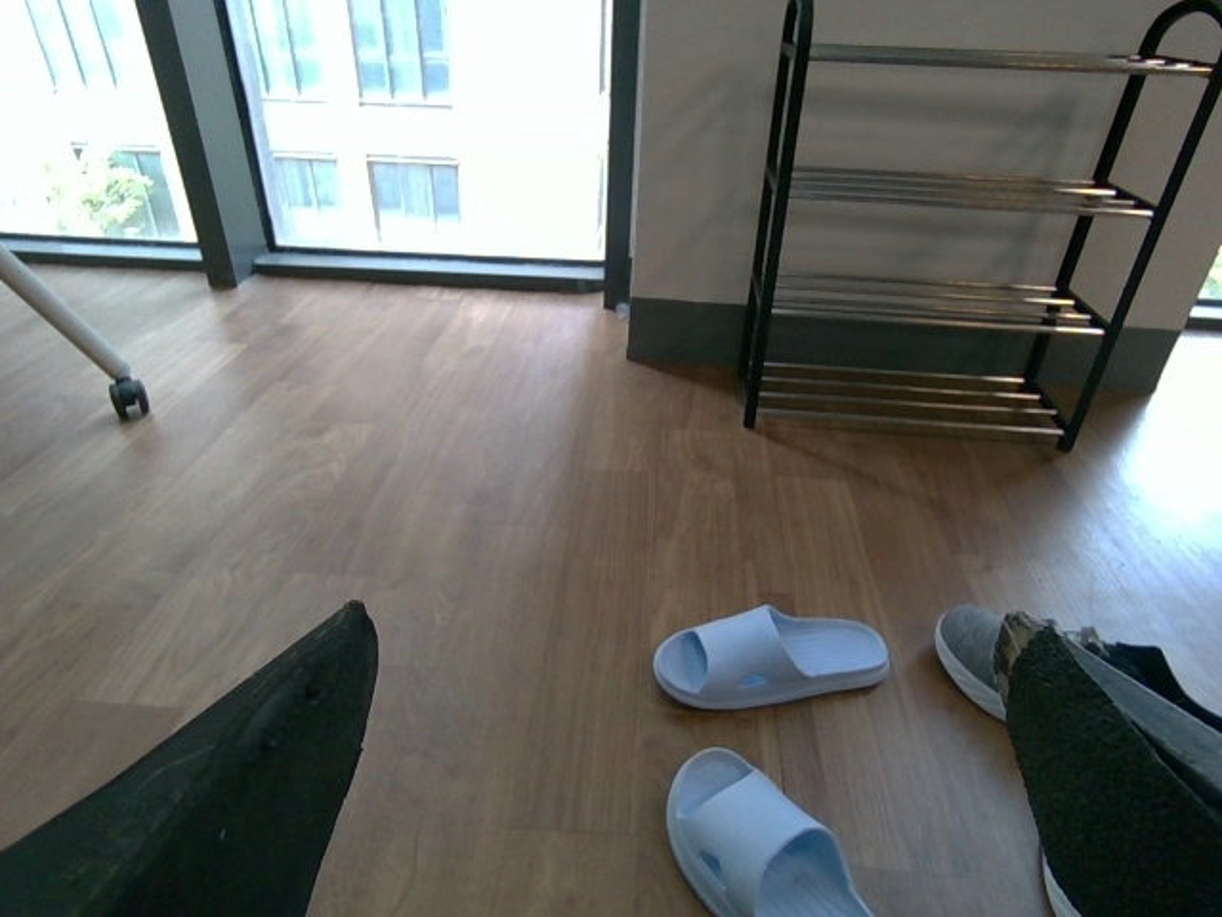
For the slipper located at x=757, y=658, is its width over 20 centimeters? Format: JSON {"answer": false}
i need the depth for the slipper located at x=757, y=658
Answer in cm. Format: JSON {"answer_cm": 69.6}
